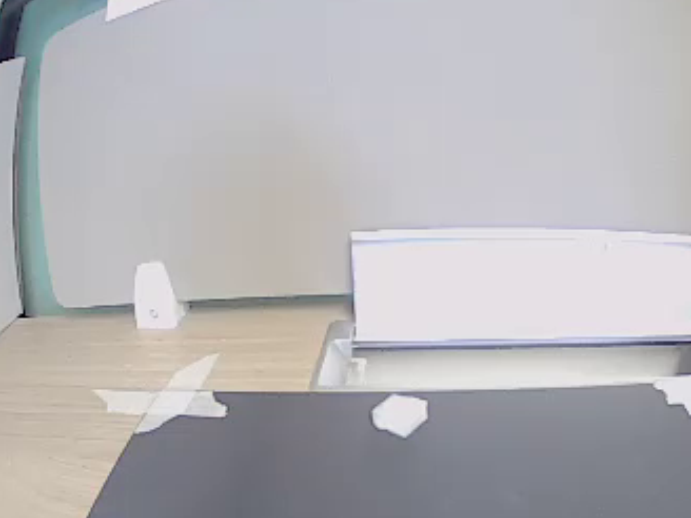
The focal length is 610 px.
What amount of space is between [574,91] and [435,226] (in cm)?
16.0

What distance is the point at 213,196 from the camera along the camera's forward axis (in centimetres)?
48.5

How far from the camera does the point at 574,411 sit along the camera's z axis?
34.0cm

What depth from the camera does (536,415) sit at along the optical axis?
341 millimetres

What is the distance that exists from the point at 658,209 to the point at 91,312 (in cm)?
55.7

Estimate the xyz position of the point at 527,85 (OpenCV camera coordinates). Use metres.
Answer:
(0.134, -0.139, 0.423)

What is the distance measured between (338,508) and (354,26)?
0.341 metres

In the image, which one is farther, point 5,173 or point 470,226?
point 5,173

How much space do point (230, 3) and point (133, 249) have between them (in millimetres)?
241

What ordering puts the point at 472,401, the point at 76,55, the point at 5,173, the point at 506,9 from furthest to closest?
the point at 5,173, the point at 76,55, the point at 506,9, the point at 472,401

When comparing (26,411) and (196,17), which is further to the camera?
(196,17)

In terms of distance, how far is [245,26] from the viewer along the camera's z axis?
0.431 metres

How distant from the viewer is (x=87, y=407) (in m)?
0.392

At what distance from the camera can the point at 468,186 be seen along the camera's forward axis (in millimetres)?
457

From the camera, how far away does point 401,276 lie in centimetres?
47.3

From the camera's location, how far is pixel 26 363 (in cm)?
47.4

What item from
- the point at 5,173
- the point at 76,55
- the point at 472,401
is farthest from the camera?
the point at 5,173

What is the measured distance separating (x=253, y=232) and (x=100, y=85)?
0.225 meters

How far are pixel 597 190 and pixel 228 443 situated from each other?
33.5 cm

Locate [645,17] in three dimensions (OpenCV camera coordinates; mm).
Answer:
(230, -213, 384)

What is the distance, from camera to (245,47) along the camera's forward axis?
0.438 meters

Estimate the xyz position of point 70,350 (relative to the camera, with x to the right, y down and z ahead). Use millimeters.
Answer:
(-270, 74, 490)

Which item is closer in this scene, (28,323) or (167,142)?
(167,142)
